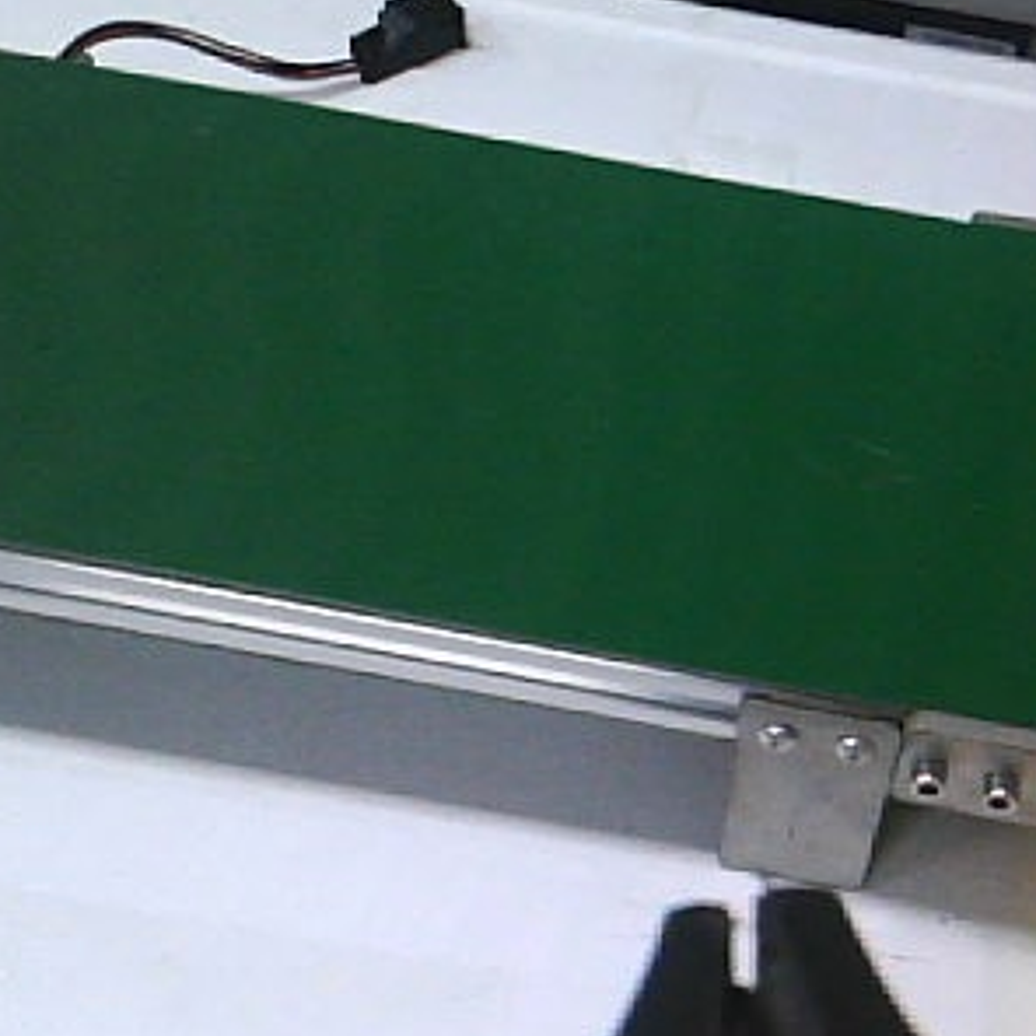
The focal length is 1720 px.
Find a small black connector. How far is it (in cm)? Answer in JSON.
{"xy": [418, 26], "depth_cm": 55.8}
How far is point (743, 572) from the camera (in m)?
0.36
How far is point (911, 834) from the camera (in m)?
0.41
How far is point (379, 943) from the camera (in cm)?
37.8
